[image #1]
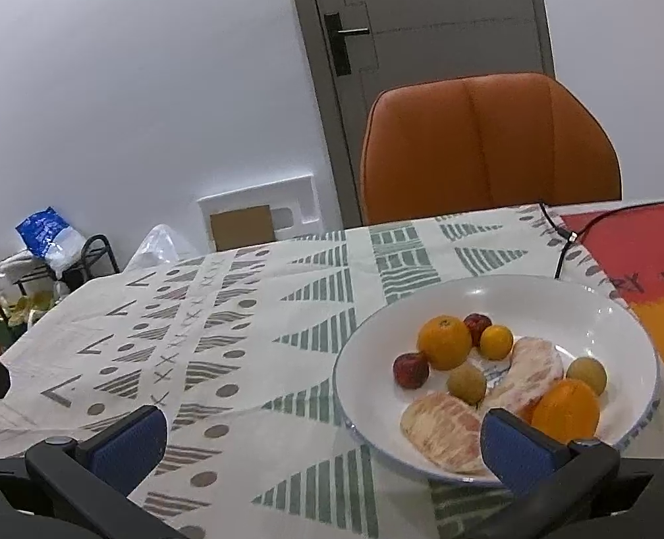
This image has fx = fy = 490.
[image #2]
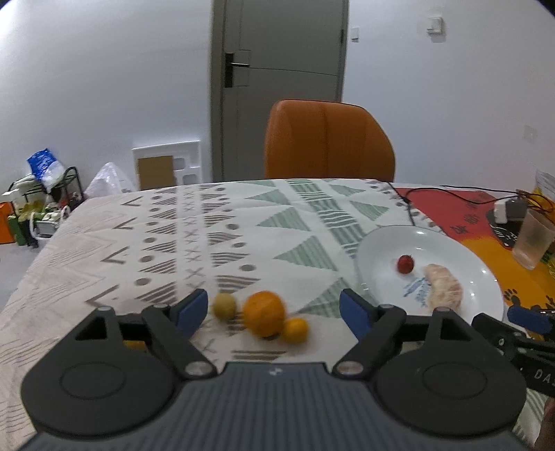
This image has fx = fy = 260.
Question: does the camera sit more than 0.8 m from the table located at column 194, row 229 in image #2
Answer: nope

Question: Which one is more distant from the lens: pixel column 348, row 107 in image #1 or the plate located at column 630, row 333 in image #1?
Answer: pixel column 348, row 107 in image #1

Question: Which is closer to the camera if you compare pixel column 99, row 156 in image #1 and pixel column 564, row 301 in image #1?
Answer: pixel column 564, row 301 in image #1

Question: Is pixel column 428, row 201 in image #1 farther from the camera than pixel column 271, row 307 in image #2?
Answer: yep

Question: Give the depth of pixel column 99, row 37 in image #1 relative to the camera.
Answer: 1.6 m

